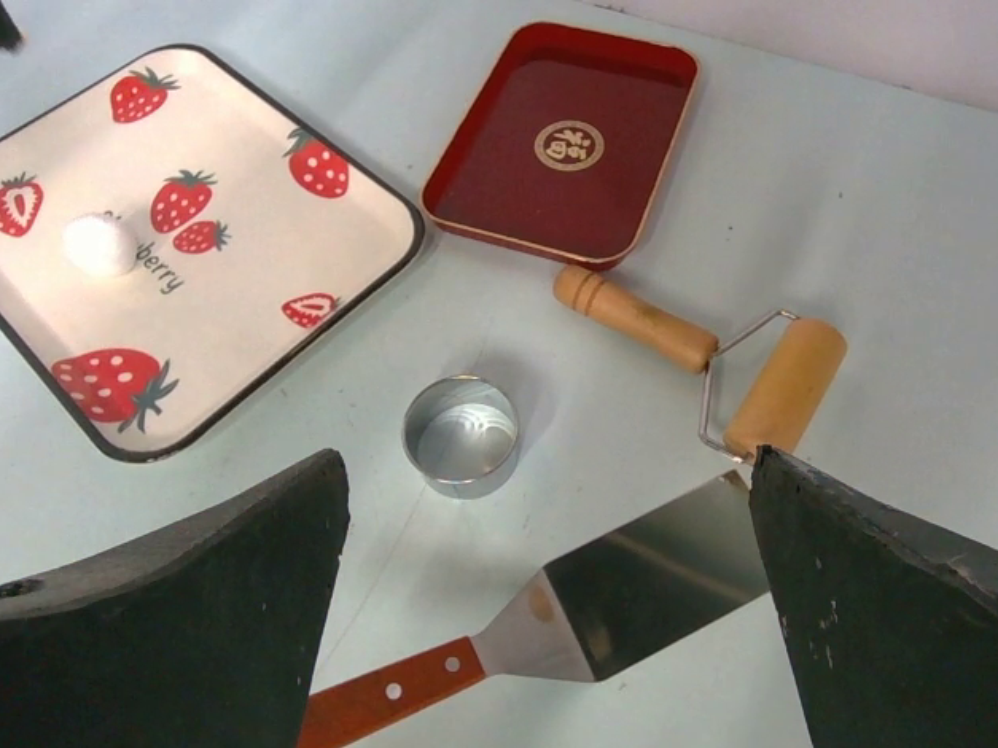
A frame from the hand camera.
Operator: Which side of the dough, right or left in the camera view, faces away from the wooden roller?
Robot: left
Operator: Suppose the image is mirrored top-to-bottom; is the wooden roller then positioned higher in it than the dough?
Robot: yes
Operator: If the wooden roller were pushed toward the right edge of the photo, would it get horizontally farther from the dough?
Robot: yes
